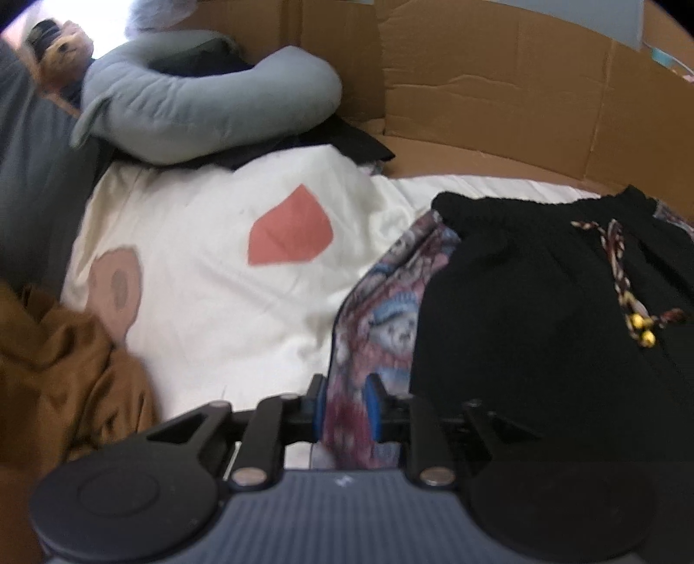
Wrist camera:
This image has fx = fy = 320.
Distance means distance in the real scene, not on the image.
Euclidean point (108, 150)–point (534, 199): 47 centimetres
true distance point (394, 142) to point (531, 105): 21 centimetres
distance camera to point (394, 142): 43 centimetres
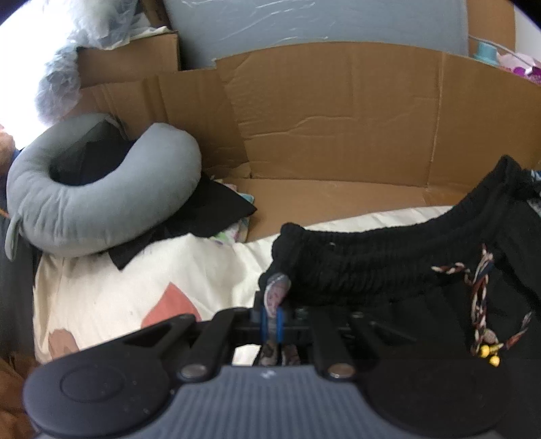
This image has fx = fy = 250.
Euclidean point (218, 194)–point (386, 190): 26 centimetres
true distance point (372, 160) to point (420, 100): 13 centimetres
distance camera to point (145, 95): 31 centimetres
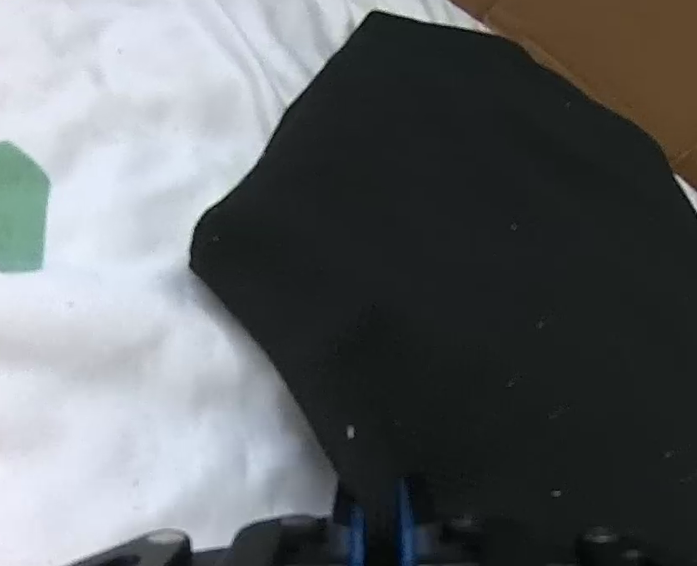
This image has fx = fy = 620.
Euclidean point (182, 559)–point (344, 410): 7 centimetres
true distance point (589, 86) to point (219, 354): 43 centimetres
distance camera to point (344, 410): 15 centimetres
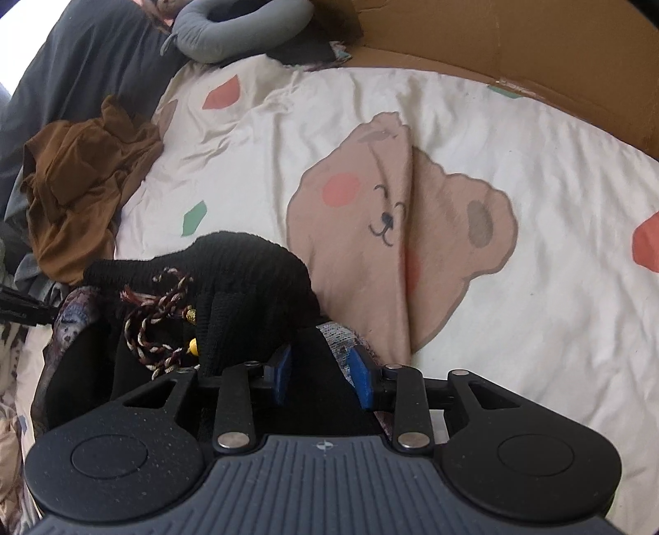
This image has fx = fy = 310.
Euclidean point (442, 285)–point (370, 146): 15 centimetres
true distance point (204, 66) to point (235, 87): 18 centimetres
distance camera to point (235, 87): 39 centimetres
